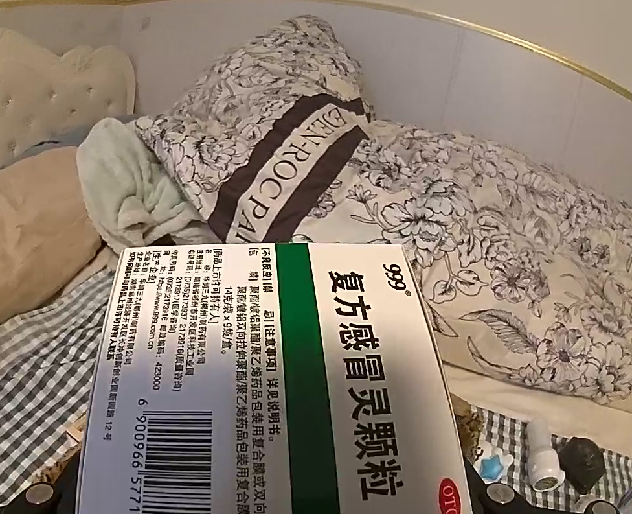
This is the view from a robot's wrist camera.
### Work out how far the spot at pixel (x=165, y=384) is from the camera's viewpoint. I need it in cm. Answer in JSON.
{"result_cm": 7.2}

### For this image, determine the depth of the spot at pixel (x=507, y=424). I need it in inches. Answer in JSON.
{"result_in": 18.6}

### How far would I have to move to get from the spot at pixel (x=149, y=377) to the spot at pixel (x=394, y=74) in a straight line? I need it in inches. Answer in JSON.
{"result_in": 50.0}

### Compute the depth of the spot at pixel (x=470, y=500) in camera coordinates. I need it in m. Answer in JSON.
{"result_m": 0.065}

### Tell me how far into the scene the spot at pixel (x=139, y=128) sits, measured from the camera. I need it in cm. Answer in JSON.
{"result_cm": 69.3}

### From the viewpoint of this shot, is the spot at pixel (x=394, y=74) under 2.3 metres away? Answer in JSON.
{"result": true}

